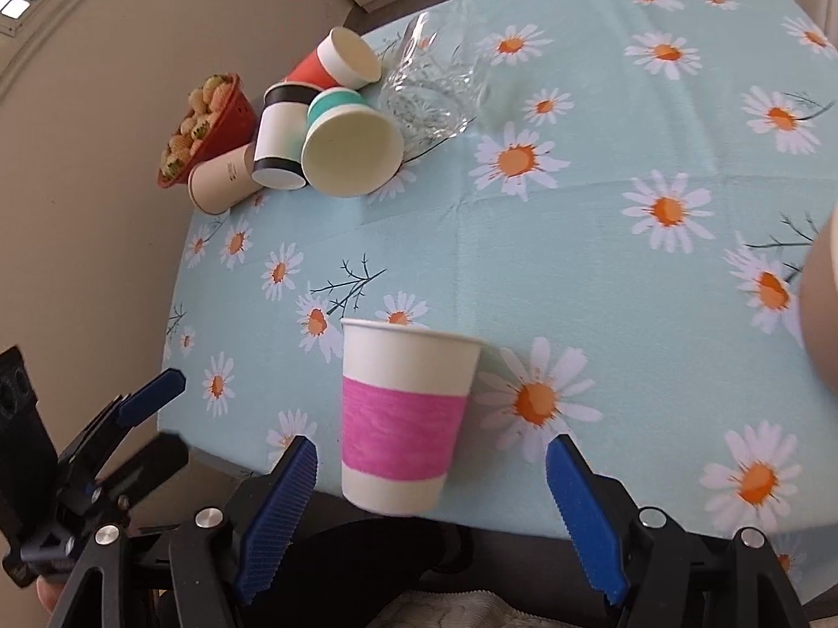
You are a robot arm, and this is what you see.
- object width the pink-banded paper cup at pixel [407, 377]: 6 cm
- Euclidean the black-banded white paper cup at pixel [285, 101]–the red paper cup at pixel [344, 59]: 7 cm
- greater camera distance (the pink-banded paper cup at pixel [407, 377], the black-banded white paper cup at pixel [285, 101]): The black-banded white paper cup
